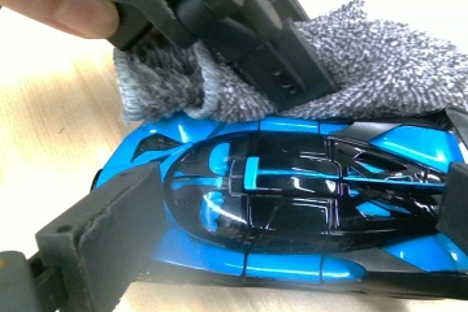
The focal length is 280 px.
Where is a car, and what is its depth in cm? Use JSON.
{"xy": [303, 198], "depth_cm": 8.9}
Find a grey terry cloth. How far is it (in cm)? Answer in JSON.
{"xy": [402, 74], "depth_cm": 10.7}
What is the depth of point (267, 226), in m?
0.089
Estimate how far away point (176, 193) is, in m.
0.097
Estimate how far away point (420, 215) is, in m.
0.090
